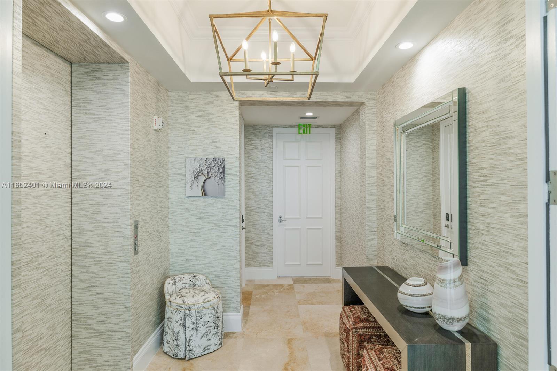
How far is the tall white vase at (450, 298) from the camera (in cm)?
153.4
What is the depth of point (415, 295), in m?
1.776
